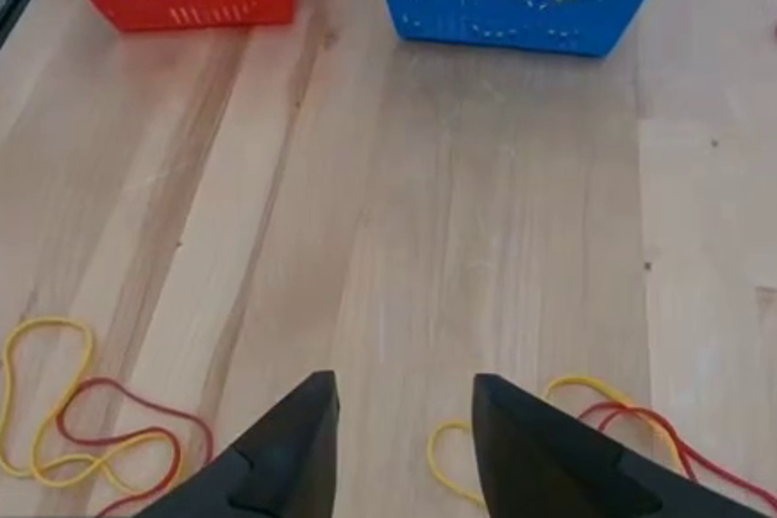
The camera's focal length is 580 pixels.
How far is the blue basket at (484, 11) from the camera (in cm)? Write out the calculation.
Actual size ≈ 13.0 cm
Edges: (392, 16), (633, 16)
Size in pixels = 633 − 392 = 241 px
Distance = focal length × actual size ÷ size in pixels = 580 × 13.0 ÷ 241 = 31.3 cm
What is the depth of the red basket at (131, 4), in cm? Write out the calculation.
Actual size ≈ 12.9 cm
Edges: (93, 3), (293, 3)
Size in pixels = 293 − 93 = 200 px
Distance = focal length × actual size ÷ size in pixels = 580 × 12.9 ÷ 200 = 37.4 cm
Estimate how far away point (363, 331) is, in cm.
27.4
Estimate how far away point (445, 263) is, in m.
0.286
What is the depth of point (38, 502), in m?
0.255
